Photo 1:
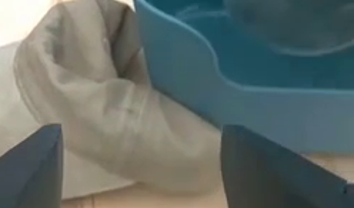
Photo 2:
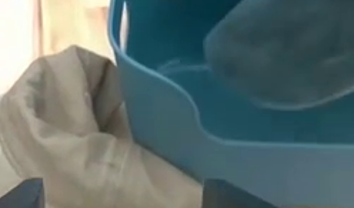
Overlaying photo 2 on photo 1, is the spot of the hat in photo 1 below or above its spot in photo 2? above
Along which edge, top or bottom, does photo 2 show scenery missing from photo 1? top
